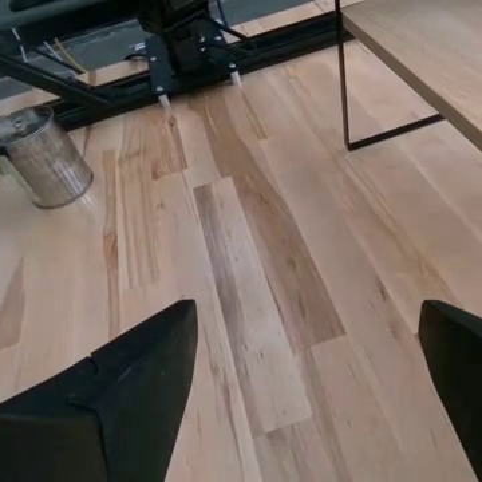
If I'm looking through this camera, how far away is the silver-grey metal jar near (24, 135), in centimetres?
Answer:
Approximately 46.5 centimetres.
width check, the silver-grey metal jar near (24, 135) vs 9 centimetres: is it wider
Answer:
No.
